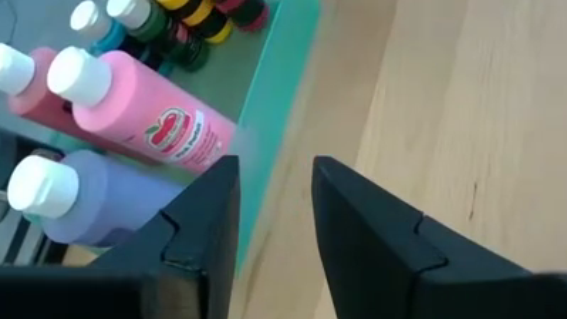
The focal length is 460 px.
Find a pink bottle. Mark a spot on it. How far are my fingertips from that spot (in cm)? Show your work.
Where the fingertips would meet: pixel (274, 176), depth: about 11.0 cm
Pink bottle: pixel (134, 110), depth: about 25.5 cm
Ahead = object depth - fingertip depth = 25.5 - 11.0 = 14.5 cm
Right of the fingertips: about -6.4 cm
Down from the fingertips: about -1.1 cm
Straight-line distance = sqrt(ahead^2 + right^2 + down^2) = sqrt(14.5^2 + (-6.4)^2 + (-1.1)^2) = 15.9 cm
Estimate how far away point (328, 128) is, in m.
0.332
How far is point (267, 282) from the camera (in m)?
0.312
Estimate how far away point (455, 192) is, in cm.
27.3
